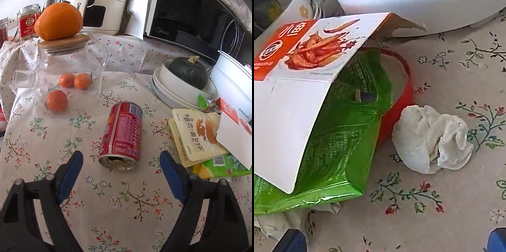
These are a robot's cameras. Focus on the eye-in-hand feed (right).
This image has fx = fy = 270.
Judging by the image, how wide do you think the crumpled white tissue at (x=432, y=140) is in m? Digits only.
0.056
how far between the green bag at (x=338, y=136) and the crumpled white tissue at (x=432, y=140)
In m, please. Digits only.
0.058
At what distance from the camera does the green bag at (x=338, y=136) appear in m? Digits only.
0.162
